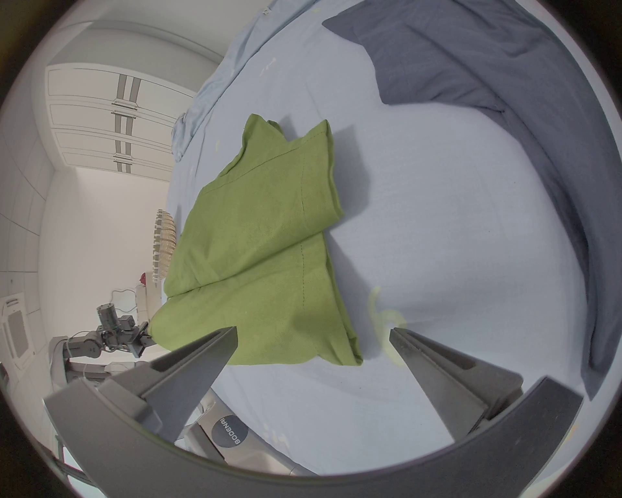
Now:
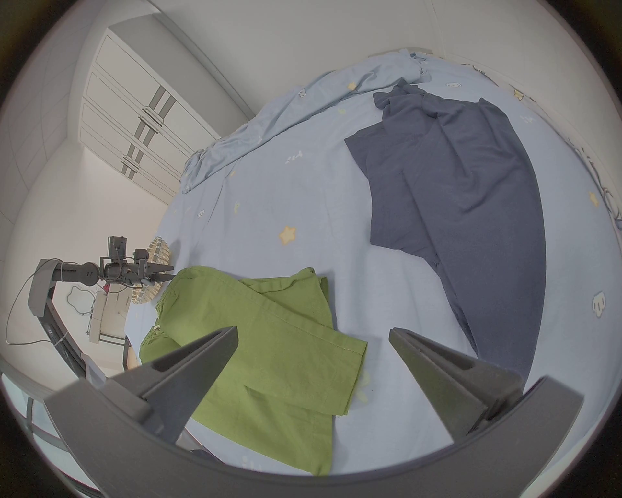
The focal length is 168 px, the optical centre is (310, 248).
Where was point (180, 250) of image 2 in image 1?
[181, 214]
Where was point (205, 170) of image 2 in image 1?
[189, 129]
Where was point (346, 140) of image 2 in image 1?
[324, 23]
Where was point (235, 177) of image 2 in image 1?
[214, 119]
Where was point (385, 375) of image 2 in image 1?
[444, 326]
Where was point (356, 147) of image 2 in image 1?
[338, 23]
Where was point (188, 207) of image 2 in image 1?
[182, 172]
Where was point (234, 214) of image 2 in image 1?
[216, 152]
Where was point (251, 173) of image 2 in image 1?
[228, 105]
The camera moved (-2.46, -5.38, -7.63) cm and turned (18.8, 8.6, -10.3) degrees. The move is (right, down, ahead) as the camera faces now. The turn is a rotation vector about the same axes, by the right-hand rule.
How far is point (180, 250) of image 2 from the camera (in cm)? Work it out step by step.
Same point in image 1: (181, 214)
Lens distortion: too large to triangulate
Estimated depth: about 50.6 cm
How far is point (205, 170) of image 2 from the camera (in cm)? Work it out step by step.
Same point in image 1: (189, 129)
Lens distortion: too large to triangulate
Estimated depth: about 74.0 cm
